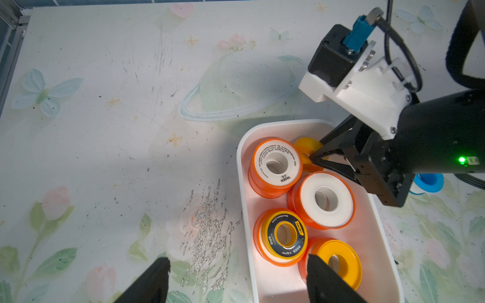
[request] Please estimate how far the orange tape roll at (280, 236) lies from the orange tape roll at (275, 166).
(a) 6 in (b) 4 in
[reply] (b) 4 in
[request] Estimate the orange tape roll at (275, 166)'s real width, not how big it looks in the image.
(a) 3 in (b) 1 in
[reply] (a) 3 in
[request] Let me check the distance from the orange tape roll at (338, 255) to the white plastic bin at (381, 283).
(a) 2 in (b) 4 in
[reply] (a) 2 in
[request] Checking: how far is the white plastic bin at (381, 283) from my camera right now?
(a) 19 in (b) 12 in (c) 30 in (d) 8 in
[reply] (d) 8 in
